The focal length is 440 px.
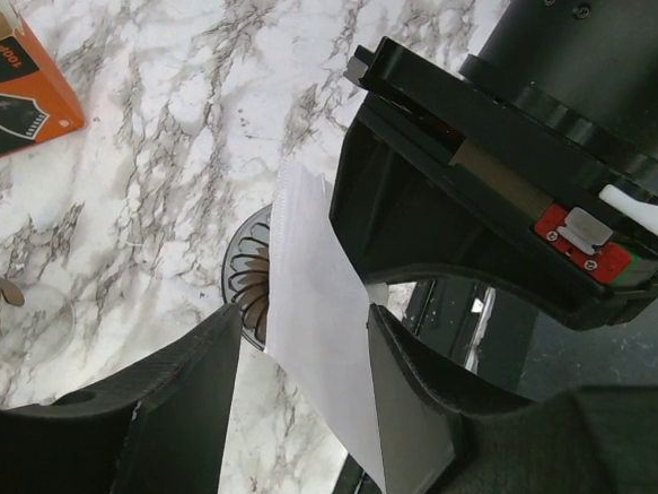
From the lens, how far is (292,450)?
0.447 metres

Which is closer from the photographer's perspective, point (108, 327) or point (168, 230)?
point (108, 327)

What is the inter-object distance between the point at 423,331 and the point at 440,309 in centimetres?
3.3

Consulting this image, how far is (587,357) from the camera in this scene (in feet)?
1.651

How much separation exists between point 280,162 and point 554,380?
400 mm

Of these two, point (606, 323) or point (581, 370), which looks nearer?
point (606, 323)

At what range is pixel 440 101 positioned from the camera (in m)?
0.119

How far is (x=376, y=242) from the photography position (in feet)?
0.544

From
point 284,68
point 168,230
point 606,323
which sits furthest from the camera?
point 284,68

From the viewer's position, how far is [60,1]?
548mm

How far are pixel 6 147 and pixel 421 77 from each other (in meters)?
0.526

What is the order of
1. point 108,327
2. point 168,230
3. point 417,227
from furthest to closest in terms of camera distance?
point 168,230, point 108,327, point 417,227

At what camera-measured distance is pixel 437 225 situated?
143mm

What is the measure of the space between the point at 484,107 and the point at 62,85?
505 mm

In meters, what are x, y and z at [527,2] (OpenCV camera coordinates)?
(0.051, -0.062, 0.114)

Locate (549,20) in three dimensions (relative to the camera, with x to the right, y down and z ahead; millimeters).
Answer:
(53, -55, 108)

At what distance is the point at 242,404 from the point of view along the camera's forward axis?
453 millimetres

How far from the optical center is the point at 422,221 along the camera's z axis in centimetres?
14.8

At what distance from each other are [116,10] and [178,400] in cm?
61.8

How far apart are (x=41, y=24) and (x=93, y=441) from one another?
2.143 feet

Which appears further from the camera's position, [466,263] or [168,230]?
[168,230]

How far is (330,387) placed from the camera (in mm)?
178

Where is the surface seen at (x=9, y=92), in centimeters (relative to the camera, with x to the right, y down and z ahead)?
(-31.1, -15.0, 42.6)
